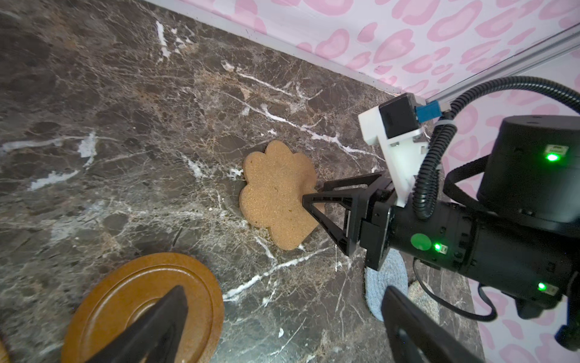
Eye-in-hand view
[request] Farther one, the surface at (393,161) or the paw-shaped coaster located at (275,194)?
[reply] I'd go with the paw-shaped coaster located at (275,194).
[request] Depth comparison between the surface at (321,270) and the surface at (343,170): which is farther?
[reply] I think the surface at (343,170).
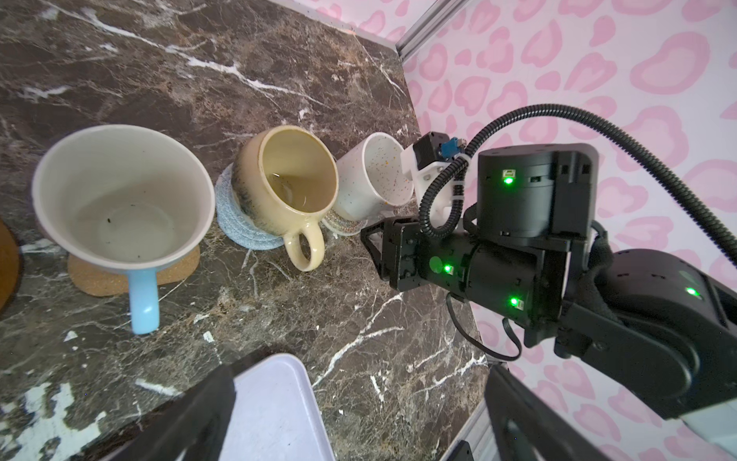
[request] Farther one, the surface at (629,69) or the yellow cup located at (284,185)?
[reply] I'd go with the surface at (629,69).
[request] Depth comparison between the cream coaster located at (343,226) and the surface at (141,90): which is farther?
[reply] I think the cream coaster located at (343,226).
